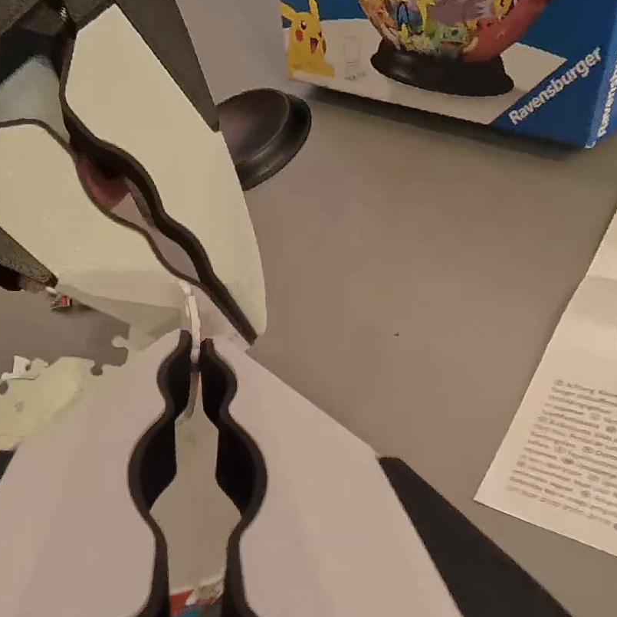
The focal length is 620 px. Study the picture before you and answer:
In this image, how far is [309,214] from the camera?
34.9 centimetres

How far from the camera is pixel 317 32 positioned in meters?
0.377

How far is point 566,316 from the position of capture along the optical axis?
0.852 ft

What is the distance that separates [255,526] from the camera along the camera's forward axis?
0.260ft

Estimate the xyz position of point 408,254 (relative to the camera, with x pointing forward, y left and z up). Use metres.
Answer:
(0.308, -0.043, 0.021)

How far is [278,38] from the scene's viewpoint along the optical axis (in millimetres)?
478

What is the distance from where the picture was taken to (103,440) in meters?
0.092

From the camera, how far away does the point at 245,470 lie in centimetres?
9.7

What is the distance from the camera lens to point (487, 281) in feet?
0.932

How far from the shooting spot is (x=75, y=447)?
8.9cm
